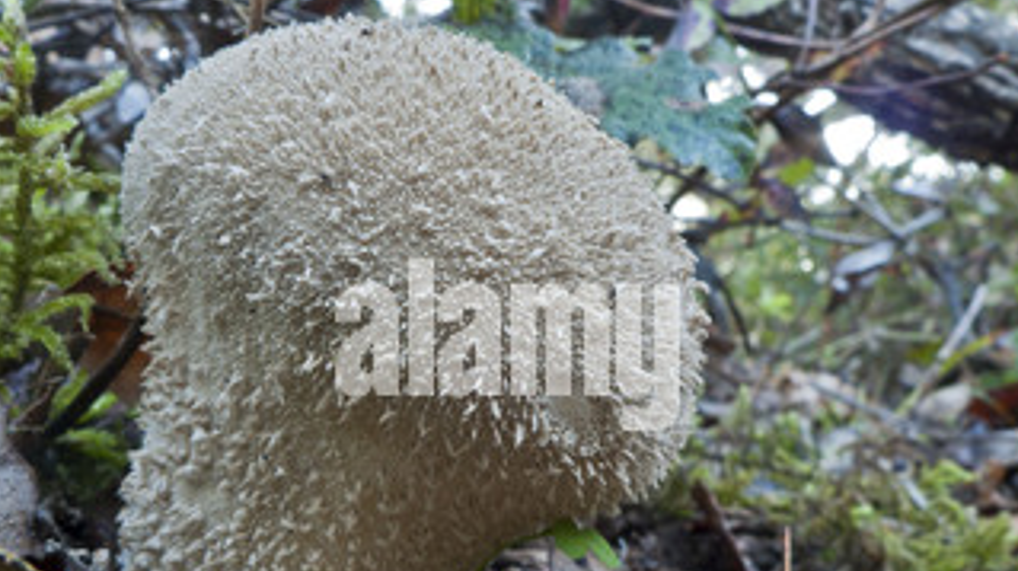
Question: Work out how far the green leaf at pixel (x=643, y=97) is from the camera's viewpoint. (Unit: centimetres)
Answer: 17.8 centimetres

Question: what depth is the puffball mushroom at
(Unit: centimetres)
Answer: 11.5 centimetres

